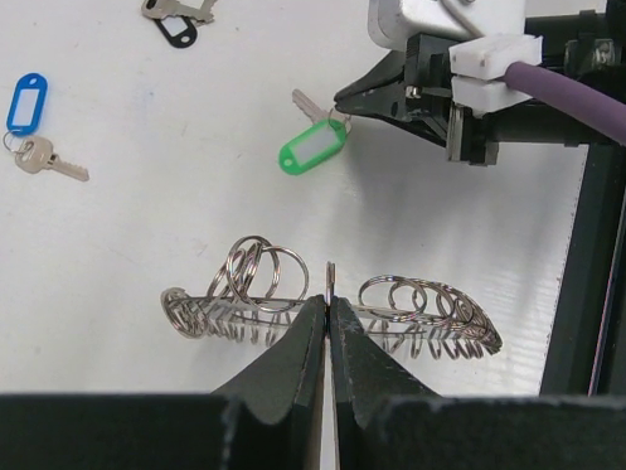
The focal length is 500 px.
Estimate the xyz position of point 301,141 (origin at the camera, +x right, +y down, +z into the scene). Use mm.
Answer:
(-7, -62, 335)

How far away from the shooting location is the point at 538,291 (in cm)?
30.4

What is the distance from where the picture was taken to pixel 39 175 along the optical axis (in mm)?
340

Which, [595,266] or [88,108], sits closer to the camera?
[595,266]

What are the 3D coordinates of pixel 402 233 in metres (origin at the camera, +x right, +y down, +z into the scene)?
(0.058, -0.001, 0.317)

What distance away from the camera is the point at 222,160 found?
13.23 inches

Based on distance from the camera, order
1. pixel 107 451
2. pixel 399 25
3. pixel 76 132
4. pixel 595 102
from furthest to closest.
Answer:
pixel 76 132 → pixel 399 25 → pixel 595 102 → pixel 107 451

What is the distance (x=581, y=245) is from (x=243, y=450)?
0.326 meters

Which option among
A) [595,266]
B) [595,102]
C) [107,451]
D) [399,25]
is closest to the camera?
[107,451]

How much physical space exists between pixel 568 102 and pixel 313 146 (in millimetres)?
218

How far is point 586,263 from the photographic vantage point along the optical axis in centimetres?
31.0

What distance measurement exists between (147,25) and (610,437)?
1.302ft

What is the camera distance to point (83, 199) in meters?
0.334

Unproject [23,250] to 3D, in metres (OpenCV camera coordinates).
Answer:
(-0.189, 0.010, 0.328)

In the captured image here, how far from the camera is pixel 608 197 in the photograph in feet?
1.054

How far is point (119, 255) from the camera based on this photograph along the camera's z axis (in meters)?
0.324

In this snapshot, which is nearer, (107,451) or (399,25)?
(107,451)

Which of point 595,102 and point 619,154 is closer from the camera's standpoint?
point 595,102

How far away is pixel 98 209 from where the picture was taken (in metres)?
0.332

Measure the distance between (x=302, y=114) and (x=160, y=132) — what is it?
98 millimetres

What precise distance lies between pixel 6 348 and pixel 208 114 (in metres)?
0.198

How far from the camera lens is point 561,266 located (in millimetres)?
309

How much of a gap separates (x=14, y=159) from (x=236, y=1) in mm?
190
